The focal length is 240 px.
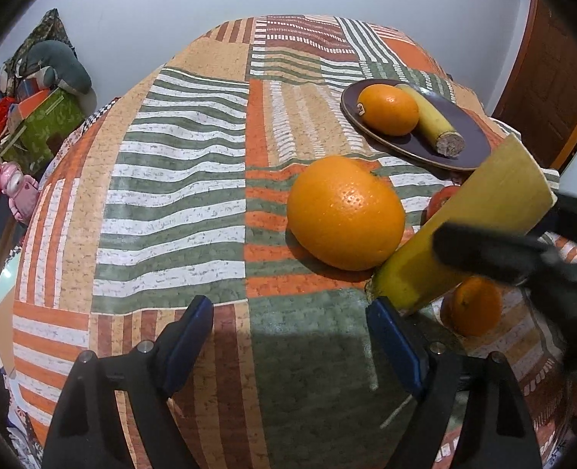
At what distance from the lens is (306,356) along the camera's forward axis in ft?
0.326

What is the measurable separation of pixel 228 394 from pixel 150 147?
197 mm

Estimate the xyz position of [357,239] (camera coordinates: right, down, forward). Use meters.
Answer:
(0.031, 0.002, 0.104)

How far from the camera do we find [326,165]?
0.377 ft

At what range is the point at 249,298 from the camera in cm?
11.6

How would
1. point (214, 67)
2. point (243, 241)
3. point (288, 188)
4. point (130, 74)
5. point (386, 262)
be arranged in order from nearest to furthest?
point (386, 262) < point (243, 241) < point (288, 188) < point (214, 67) < point (130, 74)

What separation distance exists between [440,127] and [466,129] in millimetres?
94

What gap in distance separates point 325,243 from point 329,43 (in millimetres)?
462

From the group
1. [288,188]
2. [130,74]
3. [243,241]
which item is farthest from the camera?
[130,74]

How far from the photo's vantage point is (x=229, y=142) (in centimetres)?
20.5

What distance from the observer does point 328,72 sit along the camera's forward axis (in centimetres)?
32.2

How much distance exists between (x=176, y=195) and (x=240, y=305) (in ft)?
0.343

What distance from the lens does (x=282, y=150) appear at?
0.638ft

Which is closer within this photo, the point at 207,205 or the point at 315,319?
the point at 315,319

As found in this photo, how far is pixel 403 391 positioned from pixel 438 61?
71.74 inches

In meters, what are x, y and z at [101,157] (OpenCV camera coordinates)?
(-0.164, -0.068, 0.149)

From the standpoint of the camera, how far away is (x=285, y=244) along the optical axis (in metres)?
0.140

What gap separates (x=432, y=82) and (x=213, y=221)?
48.1cm

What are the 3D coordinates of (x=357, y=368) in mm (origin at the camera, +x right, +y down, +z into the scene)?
(33, 64, 95)

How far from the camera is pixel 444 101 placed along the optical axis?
0.789ft

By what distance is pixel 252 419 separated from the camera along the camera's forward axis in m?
0.082

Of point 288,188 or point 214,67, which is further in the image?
point 214,67

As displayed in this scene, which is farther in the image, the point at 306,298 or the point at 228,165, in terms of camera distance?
the point at 228,165
